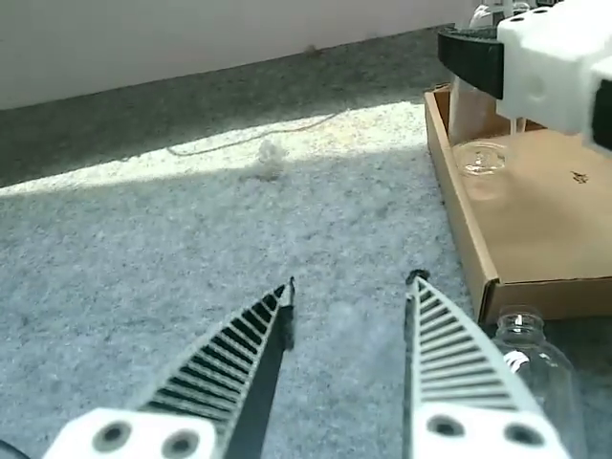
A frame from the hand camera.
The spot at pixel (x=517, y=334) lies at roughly 19 cm from the camera.
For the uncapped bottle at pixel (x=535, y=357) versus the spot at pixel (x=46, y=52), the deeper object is the spot at pixel (x=46, y=52).
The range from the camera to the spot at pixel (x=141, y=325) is 26 cm.
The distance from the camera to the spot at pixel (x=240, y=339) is 11 cm.
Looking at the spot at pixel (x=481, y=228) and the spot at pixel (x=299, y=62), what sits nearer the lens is the spot at pixel (x=481, y=228).
